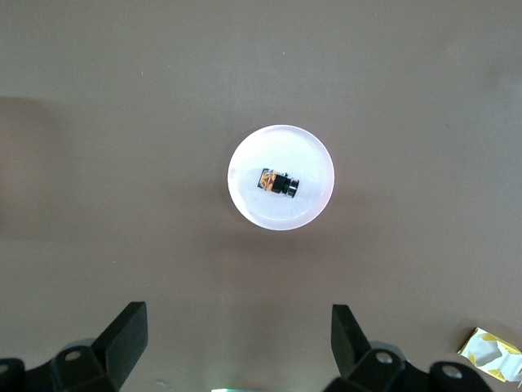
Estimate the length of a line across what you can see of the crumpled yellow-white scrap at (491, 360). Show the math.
Actual size ~ 7.2 cm
Opposite edges: (485, 373), (503, 340)
Size in the image = sqrt((503 - 485)**2 + (373 - 340)**2) = 38 px
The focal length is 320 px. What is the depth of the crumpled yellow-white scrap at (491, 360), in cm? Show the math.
Distance from the camera = focal length * actual size / size in the image = 320 * 7.2 / 38 = 60.6 cm
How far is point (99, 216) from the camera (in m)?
0.583
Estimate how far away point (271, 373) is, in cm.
64.6
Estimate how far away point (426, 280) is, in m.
0.602
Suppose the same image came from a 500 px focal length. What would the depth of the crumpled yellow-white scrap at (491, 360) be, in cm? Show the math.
Distance from the camera = focal length * actual size / size in the image = 500 * 7.2 / 38 = 94.7 cm
